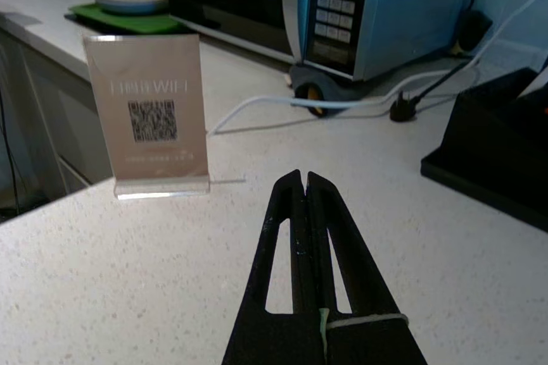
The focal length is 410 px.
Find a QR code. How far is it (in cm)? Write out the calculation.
Location: (151, 112)
Edges: (131, 122), (175, 120)
Size in the image = √((175 - 131)² + (122 - 120)²) = 44 px
True size ≈ 4.2 cm
Depth = focal length · true size / size in the image = 410 · 4.2 / 44 = 39.1 cm
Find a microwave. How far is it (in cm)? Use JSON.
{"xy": [351, 24], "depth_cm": 57.6}
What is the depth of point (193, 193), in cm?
44.0
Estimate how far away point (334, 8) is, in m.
0.582
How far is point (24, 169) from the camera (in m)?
1.543
